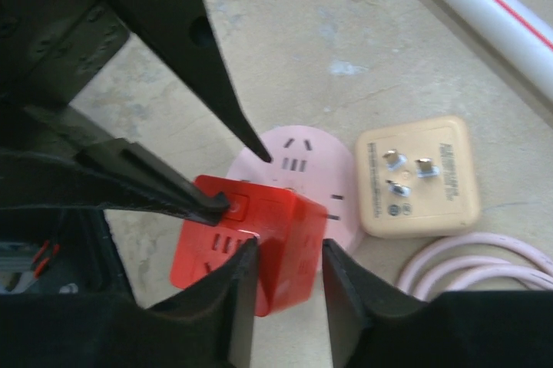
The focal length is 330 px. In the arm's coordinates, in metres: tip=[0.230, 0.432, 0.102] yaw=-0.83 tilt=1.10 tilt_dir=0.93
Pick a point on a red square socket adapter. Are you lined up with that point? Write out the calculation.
Red square socket adapter: at (272, 215)
Spot straight below the gripper: (296, 248)
Gap right in the picture ≈ -0.008 m
Gap up in the picture ≈ 0.014 m
Picture right, in the arm's axes = (cos(yaw), sin(yaw)) = (cos(-0.83), sin(-0.83)) = (0.675, -0.738)
Picture up, in the arm's axes = (-sin(yaw), cos(yaw)) = (0.738, 0.675)
Move = gap right × picture right + gap up × picture up = -0.008 × (0.675, -0.738) + 0.014 × (0.738, 0.675) = (0.005, 0.015) m
Goal = tip + move = (0.230, 0.432) + (0.005, 0.015) = (0.235, 0.447) m
Distance to move = √(0.005² + 0.015²) = 0.016 m
Lined up (within 0.02 m)? 0.016 < 0.02, so yes
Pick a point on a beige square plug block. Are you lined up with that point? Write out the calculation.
Beige square plug block: at (431, 207)
Spot straight below the gripper: (296, 248)
Gap right in the picture ≈ 0.061 m
Gap up in the picture ≈ 0.019 m
Picture right, in the arm's axes = (cos(yaw), sin(yaw)) = (cos(-0.83), sin(-0.83)) = (0.675, -0.738)
Picture up, in the arm's axes = (-sin(yaw), cos(yaw)) = (0.738, 0.675)
Move = gap right × picture right + gap up × picture up = 0.061 × (0.675, -0.738) + 0.019 × (0.738, 0.675) = (0.055, -0.032) m
Goal = tip + move = (0.230, 0.432) + (0.055, -0.032) = (0.285, 0.400) m
Distance to move = √(0.055² + (-0.032)²) = 0.064 m
Lined up (within 0.02 m)? 0.064 ≥ 0.02, so no
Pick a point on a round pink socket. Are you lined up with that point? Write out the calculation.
Round pink socket: at (310, 169)
Spot straight below the gripper: (296, 248)
Gap right in the picture ≈ -0.008 m (measured in the arm's xy plane; from this camera angle, the point appears right of the landing spot)
Gap up in the picture ≈ 0.055 m
Picture right, in the arm's axes = (cos(yaw), sin(yaw)) = (cos(-0.83), sin(-0.83)) = (0.675, -0.738)
Picture up, in the arm's axes = (-sin(yaw), cos(yaw)) = (0.738, 0.675)
Move = gap right × picture right + gap up × picture up = -0.008 × (0.675, -0.738) + 0.055 × (0.738, 0.675) = (0.035, 0.043) m
Goal = tip + move = (0.230, 0.432) + (0.035, 0.043) = (0.265, 0.475) m
Distance to move = √(0.035² + 0.043²) = 0.055 m
Lined up (within 0.02 m)? 0.055 ≥ 0.02, so no
